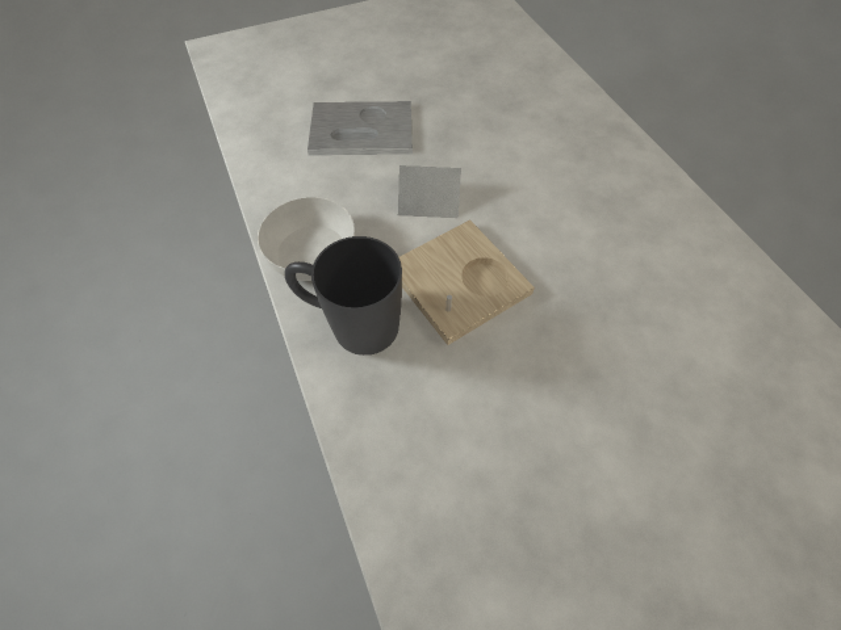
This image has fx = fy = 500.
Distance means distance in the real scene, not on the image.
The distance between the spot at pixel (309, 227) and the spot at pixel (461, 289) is 19 centimeters.
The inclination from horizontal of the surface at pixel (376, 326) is 87°.
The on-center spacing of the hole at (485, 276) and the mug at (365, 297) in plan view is 13 centimeters.
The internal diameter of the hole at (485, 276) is 5 centimeters.
